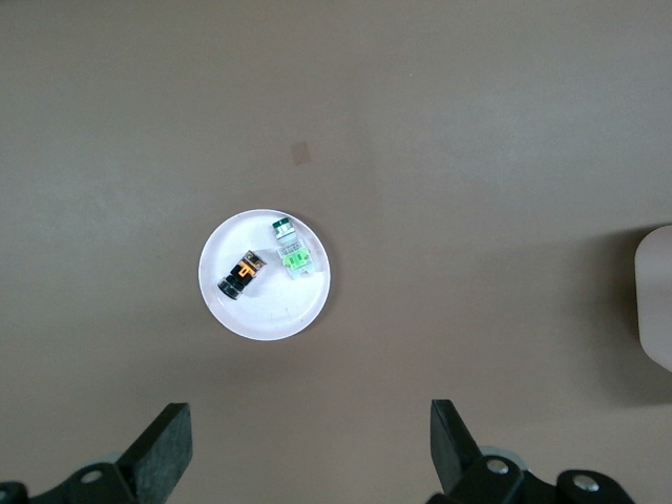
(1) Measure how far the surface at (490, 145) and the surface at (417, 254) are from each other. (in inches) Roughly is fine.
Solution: Around 7 inches, point to point.
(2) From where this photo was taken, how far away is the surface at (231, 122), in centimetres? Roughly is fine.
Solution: That's 56 centimetres.
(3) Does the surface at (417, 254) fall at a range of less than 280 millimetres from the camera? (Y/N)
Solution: N
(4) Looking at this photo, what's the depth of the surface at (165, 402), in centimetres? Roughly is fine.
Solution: 61 centimetres from the camera.
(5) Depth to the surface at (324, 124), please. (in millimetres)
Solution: That's 560 millimetres.
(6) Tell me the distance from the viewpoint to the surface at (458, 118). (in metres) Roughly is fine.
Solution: 0.55 metres or so.
